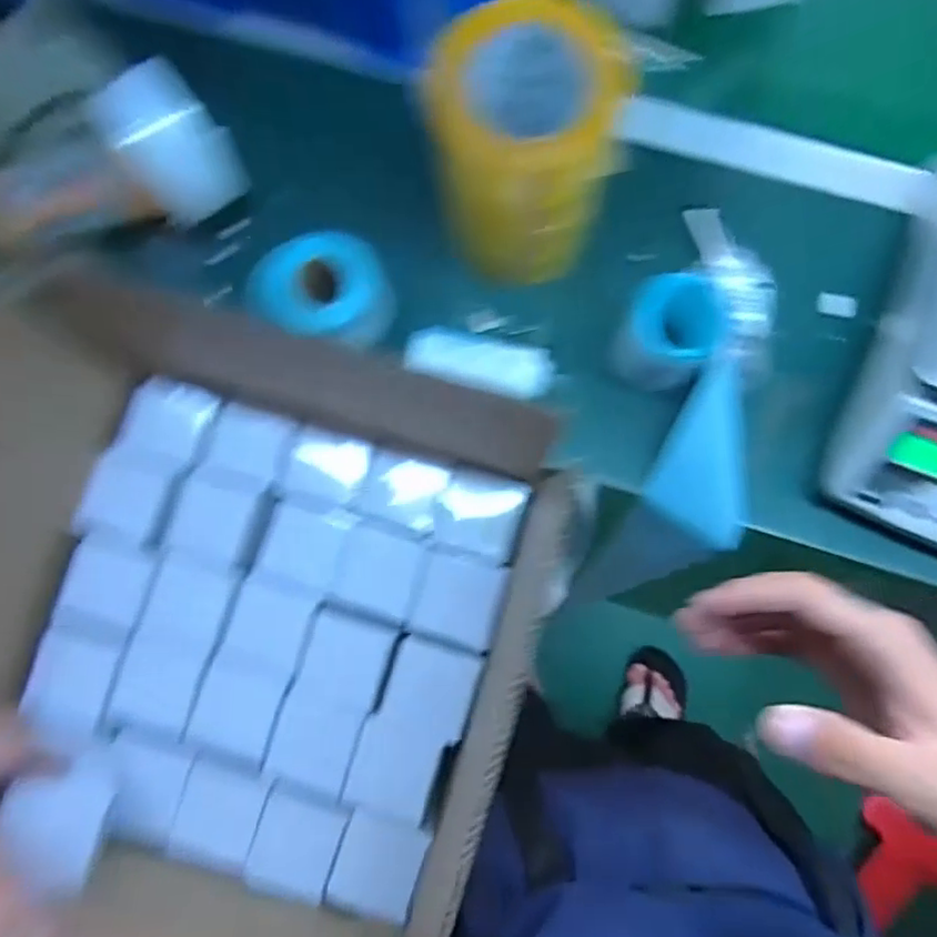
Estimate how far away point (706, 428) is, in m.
0.523
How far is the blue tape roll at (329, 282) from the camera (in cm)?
57.0
